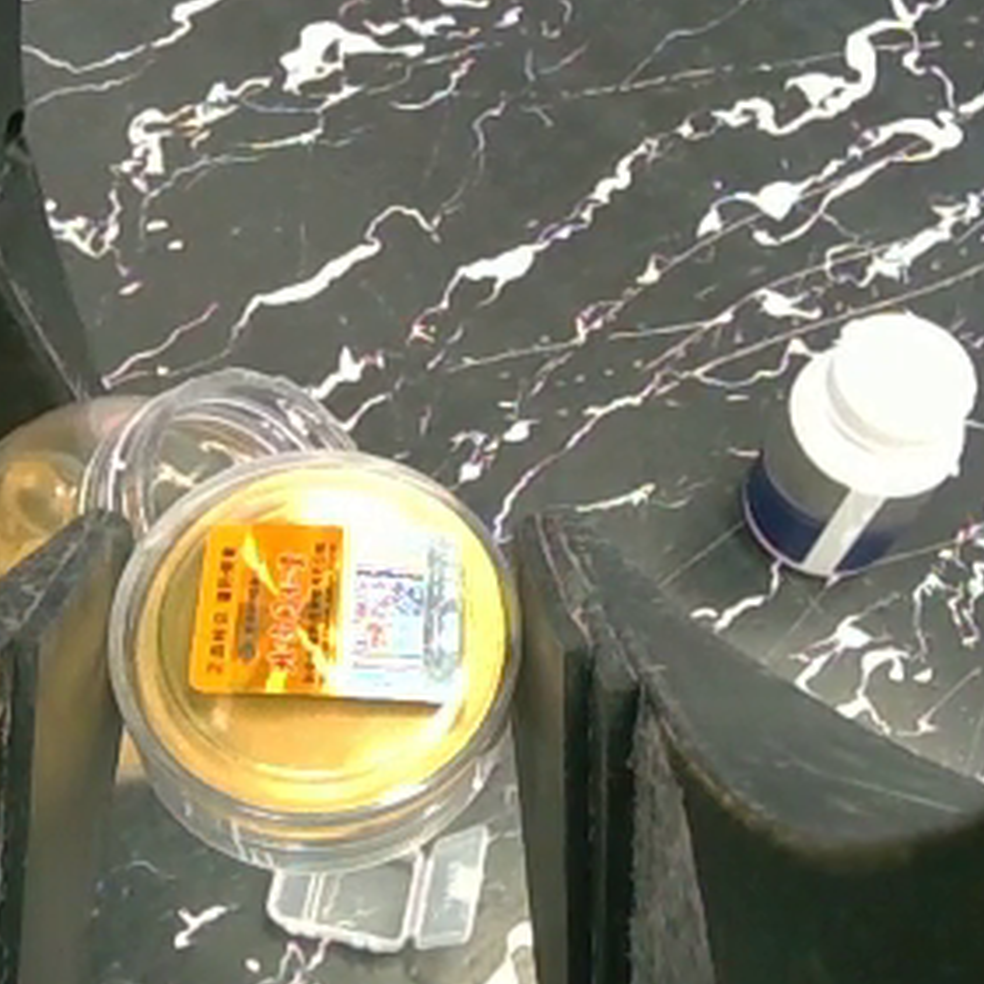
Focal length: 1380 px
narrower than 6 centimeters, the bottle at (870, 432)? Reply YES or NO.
YES.
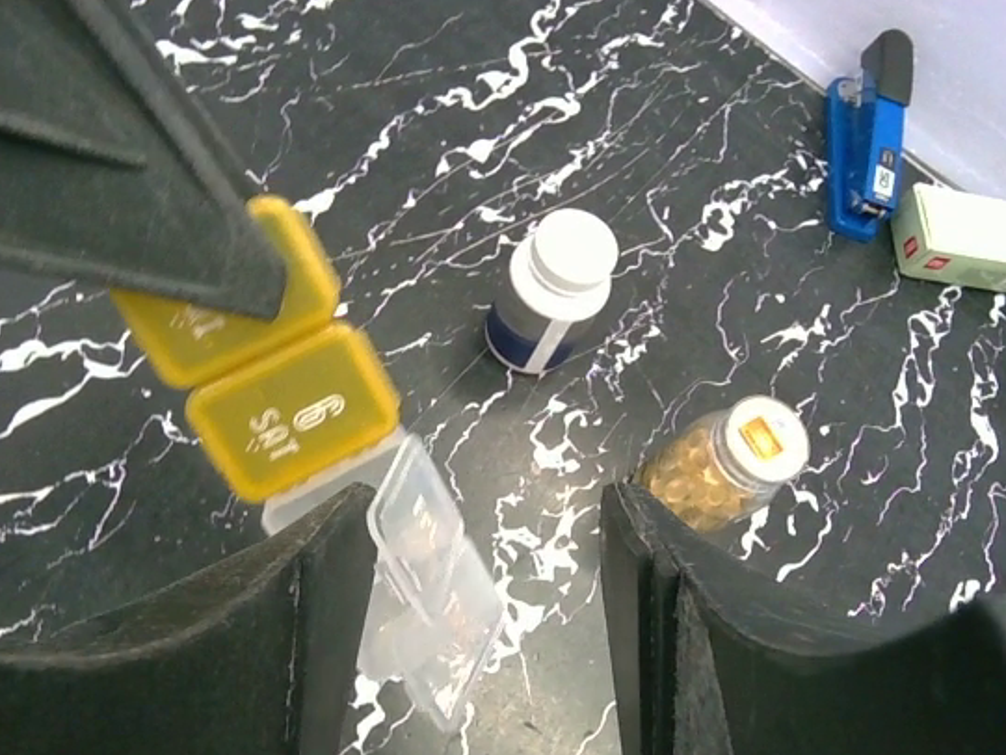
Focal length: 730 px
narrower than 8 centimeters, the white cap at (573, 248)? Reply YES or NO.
YES.
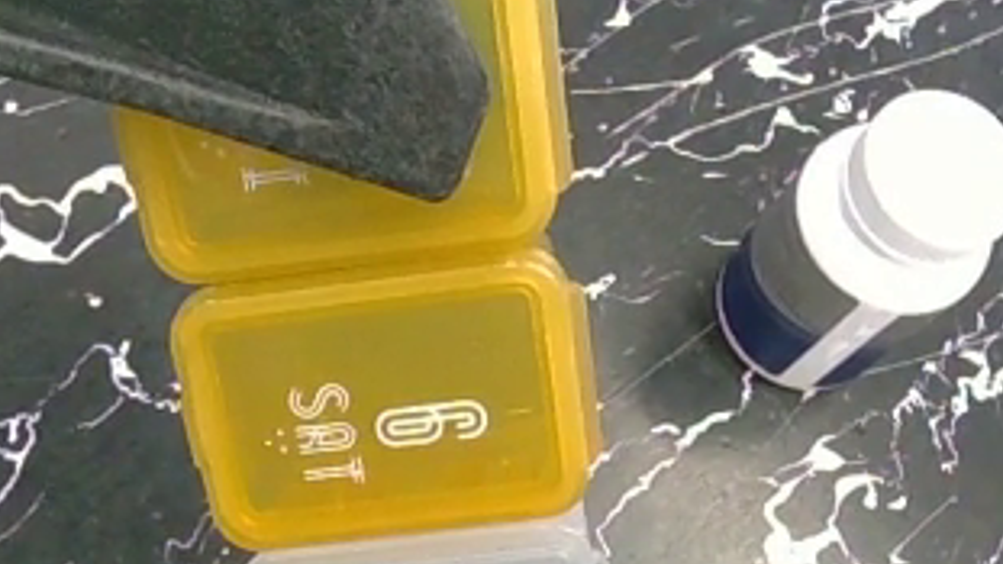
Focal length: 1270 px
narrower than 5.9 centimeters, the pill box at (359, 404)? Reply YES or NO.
YES.
